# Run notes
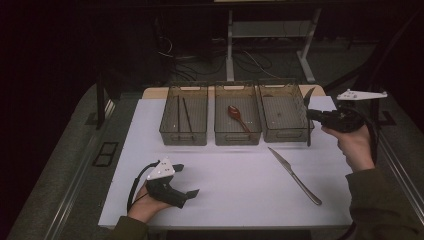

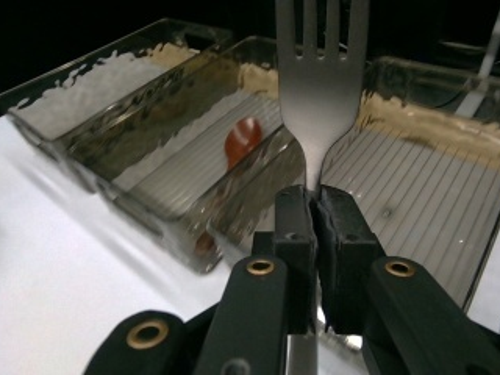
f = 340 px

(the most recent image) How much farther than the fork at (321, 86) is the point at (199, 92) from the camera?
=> The point at (199, 92) is farther by 33.5 cm.
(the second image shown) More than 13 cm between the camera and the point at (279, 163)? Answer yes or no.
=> yes
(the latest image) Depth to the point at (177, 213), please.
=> Roughly 34.4 cm from the viewpoint.
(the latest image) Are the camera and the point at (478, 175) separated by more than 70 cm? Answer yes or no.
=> no
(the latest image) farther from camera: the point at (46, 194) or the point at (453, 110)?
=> The point at (46, 194), it's more distant.
